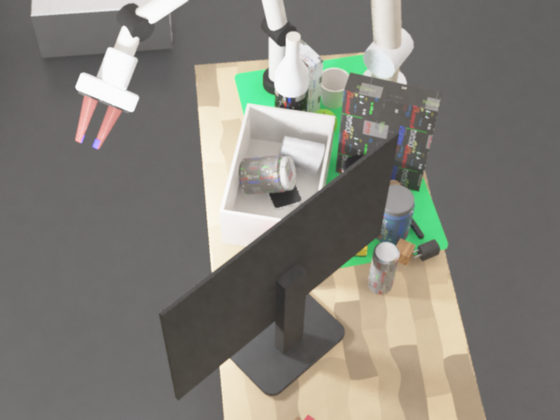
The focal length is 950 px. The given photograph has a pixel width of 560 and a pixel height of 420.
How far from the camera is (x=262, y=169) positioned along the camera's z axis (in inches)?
81.39

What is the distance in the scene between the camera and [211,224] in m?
2.100

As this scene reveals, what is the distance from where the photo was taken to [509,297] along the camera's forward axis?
296.9 cm

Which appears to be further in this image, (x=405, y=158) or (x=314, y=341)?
(x=405, y=158)

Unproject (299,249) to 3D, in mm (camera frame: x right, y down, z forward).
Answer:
(34, 71, 1689)

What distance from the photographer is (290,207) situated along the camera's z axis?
6.962 ft

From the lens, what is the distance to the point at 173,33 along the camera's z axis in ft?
11.769

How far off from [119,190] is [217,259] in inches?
47.72

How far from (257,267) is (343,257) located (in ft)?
1.043

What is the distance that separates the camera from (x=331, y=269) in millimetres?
1873

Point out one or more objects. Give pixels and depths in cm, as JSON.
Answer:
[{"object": "jar", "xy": [397, 215], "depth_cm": 197.5}, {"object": "can", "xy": [383, 267], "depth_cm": 191.0}]

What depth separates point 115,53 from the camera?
78.41 inches

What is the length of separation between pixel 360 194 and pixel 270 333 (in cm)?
38.8

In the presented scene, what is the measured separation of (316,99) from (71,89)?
4.791 ft

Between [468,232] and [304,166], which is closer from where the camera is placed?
[304,166]

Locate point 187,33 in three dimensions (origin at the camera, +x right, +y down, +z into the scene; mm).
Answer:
(-352, -670, 3590)

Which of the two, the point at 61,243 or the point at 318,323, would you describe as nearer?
the point at 318,323

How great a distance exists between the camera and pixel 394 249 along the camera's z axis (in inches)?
75.26
